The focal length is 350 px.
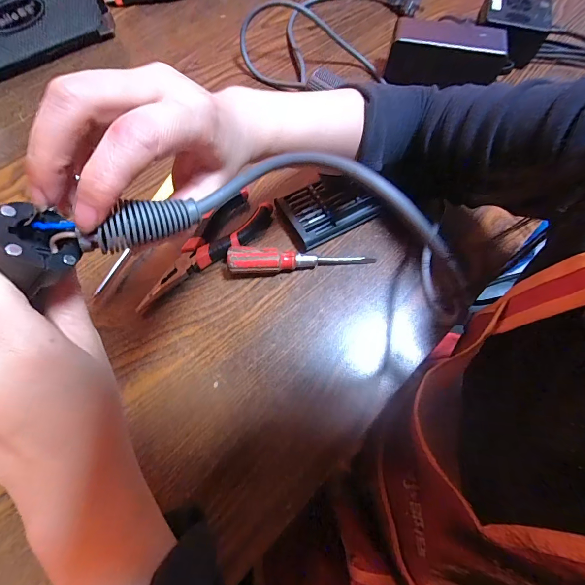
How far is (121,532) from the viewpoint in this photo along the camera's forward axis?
0.156 metres

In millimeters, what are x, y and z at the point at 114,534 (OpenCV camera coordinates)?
(-79, 107, 154)

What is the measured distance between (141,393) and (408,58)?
0.462 meters

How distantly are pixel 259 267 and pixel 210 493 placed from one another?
0.185 metres

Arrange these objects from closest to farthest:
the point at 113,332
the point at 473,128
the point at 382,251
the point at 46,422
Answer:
the point at 46,422
the point at 473,128
the point at 113,332
the point at 382,251

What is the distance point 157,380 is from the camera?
0.295m

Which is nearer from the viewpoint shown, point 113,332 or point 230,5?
point 113,332

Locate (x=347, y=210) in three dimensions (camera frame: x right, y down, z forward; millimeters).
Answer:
(55, -83, 350)

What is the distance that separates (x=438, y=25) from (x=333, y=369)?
0.422 m

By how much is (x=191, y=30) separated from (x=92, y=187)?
0.480m

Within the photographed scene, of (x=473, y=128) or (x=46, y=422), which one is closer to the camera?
(x=46, y=422)

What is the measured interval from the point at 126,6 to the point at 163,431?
1.898 ft

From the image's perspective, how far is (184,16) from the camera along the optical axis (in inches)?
18.78

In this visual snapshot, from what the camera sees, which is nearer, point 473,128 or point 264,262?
point 473,128

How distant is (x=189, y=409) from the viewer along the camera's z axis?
0.940ft

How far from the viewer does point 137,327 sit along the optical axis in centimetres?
31.0

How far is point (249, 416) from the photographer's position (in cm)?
28.6

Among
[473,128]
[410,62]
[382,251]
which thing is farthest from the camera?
[410,62]

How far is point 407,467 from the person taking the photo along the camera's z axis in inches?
14.52

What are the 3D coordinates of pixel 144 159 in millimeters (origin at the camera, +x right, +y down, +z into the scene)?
(-54, -48, 123)

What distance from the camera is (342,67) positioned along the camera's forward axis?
1.443ft

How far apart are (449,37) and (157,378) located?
0.474 m

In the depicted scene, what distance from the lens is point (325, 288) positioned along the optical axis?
0.332 meters
